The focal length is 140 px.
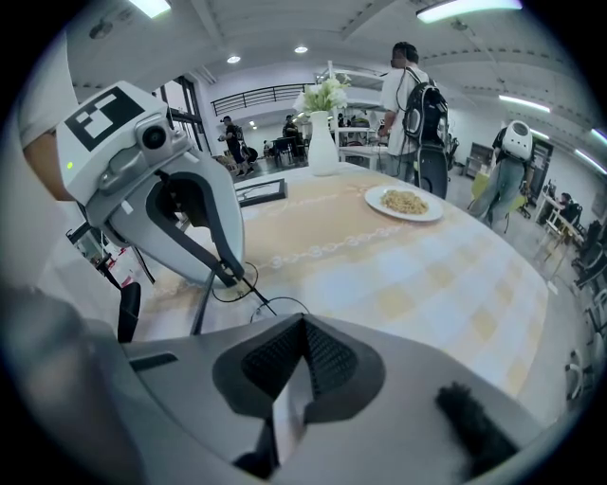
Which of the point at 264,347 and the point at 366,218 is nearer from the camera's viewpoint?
the point at 264,347

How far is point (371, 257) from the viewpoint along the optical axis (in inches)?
6.25

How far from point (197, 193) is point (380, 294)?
0.182m

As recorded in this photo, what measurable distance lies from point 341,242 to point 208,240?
9.29 inches

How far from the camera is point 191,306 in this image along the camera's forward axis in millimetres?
132

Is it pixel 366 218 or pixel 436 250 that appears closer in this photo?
pixel 436 250

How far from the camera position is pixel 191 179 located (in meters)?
0.085

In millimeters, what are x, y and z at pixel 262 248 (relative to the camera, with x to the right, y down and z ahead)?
(-63, 8, 198)

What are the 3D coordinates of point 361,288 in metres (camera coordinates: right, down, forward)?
(0.054, 0.044, 0.131)

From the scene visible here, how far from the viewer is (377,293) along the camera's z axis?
0.406 ft

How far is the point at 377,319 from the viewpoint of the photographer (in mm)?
105

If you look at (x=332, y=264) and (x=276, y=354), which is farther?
(x=332, y=264)

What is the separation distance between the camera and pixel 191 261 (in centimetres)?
7.2

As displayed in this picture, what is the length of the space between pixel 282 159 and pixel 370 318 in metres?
4.337

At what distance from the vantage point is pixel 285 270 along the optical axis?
0.162 m

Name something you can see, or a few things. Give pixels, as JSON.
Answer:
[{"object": "thin wire-framed glasses", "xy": [258, 299]}]

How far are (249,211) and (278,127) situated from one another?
17.060 feet

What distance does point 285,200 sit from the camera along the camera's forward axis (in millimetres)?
327
